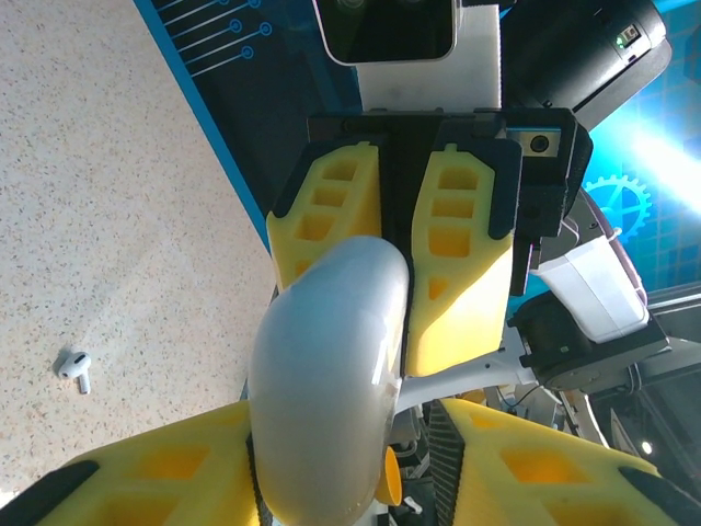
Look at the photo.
**Question:** is point <457, 335> behind the case at <329, 373> depth-wise
Return a boolean.
**Answer:** true

**Question:** Which has the larger distance to the camera, point <648, 332> or point <341, 357>?
**Answer:** point <648, 332>

**Question:** I want to know how far point <423, 374> is from the camera. (Unit: inches)
**Answer:** approximately 3.8 in

**Question:** Could you tell me how far apart the case at <329, 373> and point <236, 443> really are (inches)?
**Answer:** approximately 0.8 in

**Question:** What's the depth of point <236, 443> in this frame (inches)?
**Answer:** approximately 2.6 in

**Question:** what is distance of point <348, 448> to the camera
(Unit: inches)
**Answer:** approximately 2.4 in

